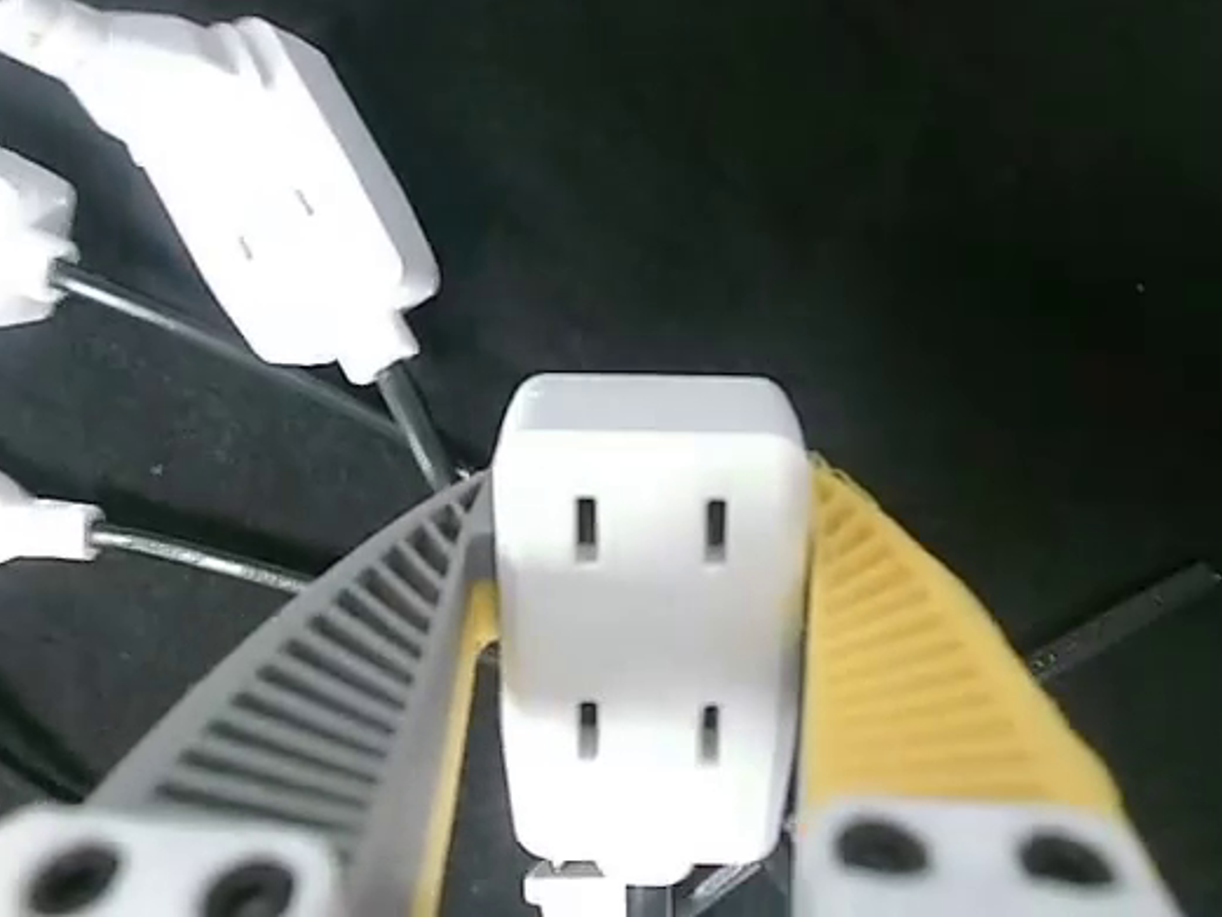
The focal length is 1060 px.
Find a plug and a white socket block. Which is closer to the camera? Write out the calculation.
Plug: at (287, 207), depth ≈ 15.9 cm
White socket block: at (653, 496), depth ≈ 10.9 cm
Comparison: 10.9 < 15.9
Closer: white socket block
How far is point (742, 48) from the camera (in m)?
0.17
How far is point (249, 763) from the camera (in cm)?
8.3
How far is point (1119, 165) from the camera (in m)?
0.15
